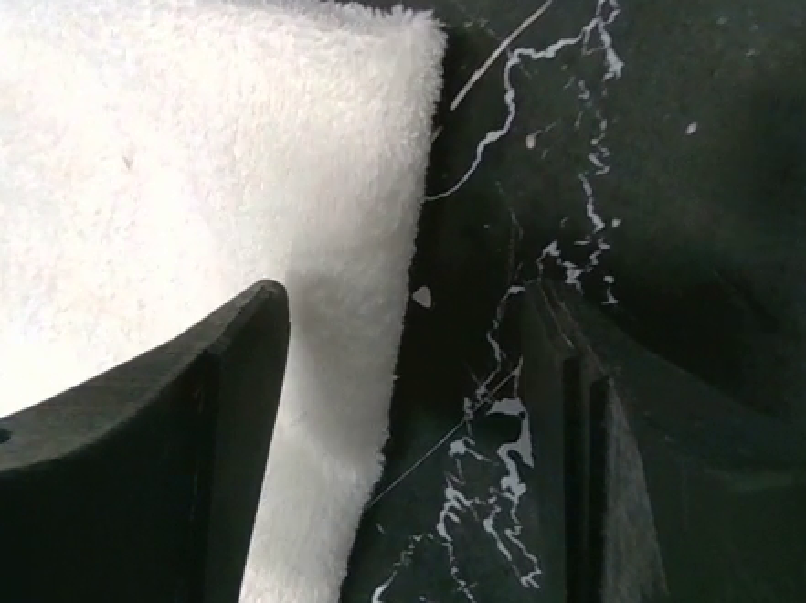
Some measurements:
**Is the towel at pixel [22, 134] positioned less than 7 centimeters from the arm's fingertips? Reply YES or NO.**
NO

